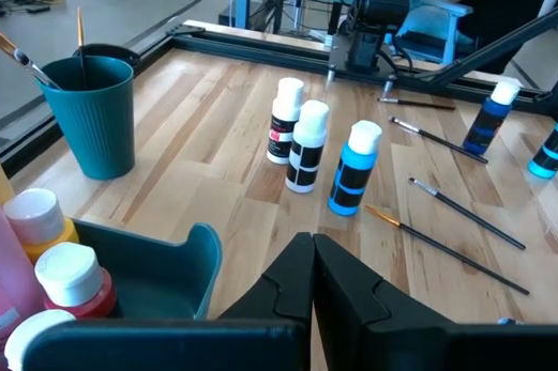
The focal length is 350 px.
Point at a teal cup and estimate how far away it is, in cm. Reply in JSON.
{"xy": [92, 108], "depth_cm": 30.4}
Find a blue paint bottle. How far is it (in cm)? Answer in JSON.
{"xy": [497, 106], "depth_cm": 45.5}
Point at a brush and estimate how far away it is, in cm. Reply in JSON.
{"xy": [373, 210], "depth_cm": 38.0}
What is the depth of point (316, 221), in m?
0.359
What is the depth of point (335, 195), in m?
0.360
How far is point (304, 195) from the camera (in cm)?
39.0
